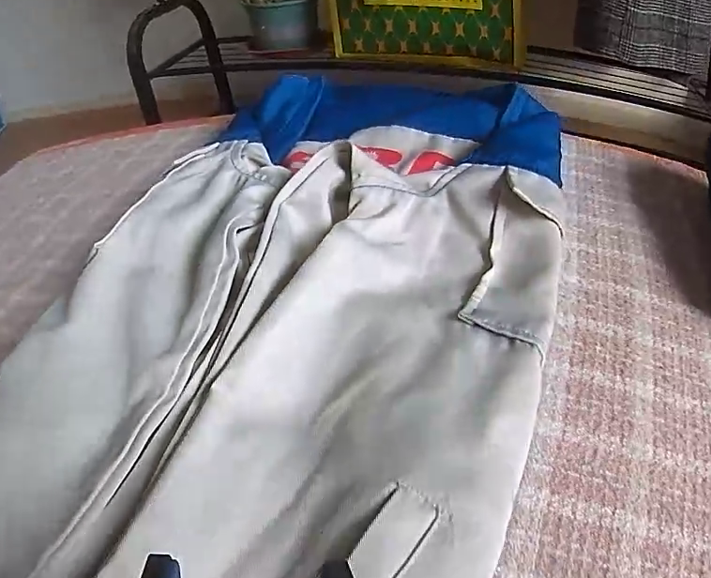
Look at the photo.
the spot at pixel [113, 536] z-depth:
209 mm
the spot at pixel [535, 20] camera distance:
1046 mm
Euclidean the spot at pixel [172, 551]–the spot at pixel [69, 124]:
1860 mm
closest to lens, the spot at pixel [338, 191] or the spot at pixel [681, 531]:
the spot at pixel [681, 531]
